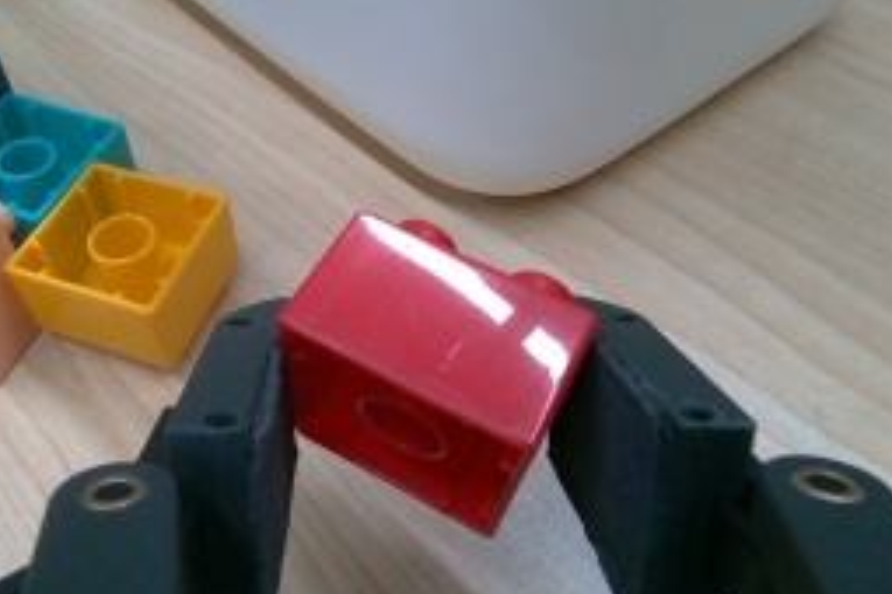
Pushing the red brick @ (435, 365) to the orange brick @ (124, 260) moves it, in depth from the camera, farther
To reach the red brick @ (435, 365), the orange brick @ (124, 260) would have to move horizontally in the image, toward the right.
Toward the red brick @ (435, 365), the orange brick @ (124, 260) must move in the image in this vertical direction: down.
